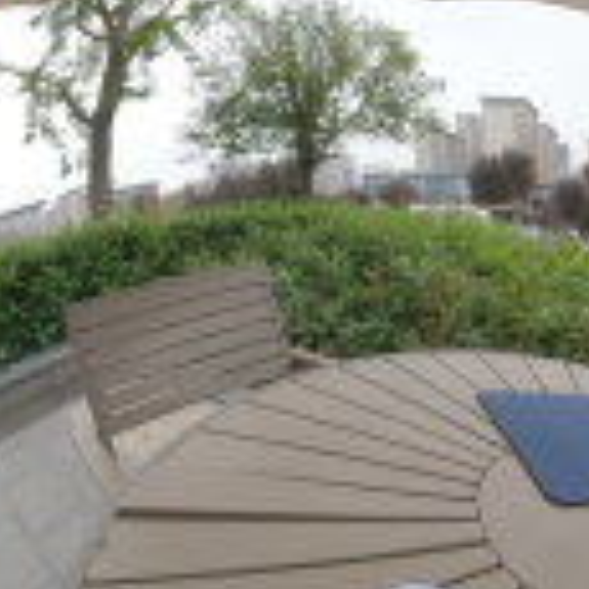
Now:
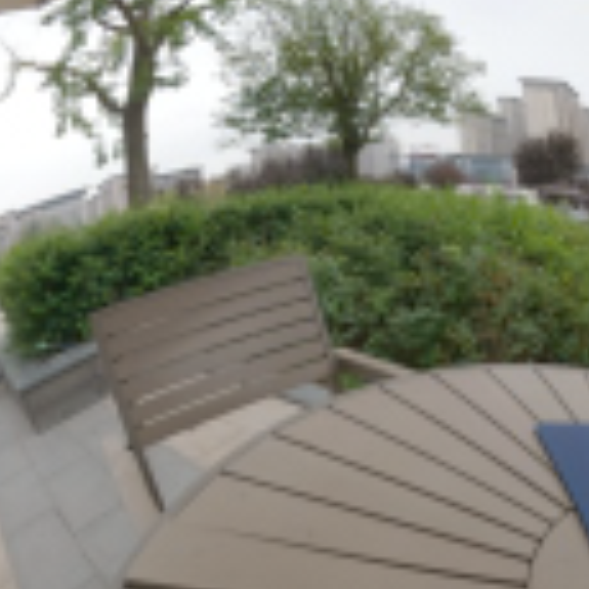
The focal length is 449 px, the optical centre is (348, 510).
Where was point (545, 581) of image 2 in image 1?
[491, 498]
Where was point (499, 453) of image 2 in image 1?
[445, 412]
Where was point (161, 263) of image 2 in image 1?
[119, 274]
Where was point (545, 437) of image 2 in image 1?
[484, 399]
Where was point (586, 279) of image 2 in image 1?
[532, 289]
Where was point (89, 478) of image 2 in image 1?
[46, 485]
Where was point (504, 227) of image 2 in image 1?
[453, 242]
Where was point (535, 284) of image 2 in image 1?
[482, 294]
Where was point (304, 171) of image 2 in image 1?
[258, 188]
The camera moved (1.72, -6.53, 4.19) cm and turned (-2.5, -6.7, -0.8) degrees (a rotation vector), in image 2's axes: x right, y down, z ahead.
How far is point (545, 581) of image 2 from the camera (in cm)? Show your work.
In image 1: (491, 498)
Lens distortion: too large to triangulate
Depth ~ 26.0 cm
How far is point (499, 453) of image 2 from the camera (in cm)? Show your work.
In image 1: (445, 412)
Lens distortion: too large to triangulate
Depth ~ 37.4 cm
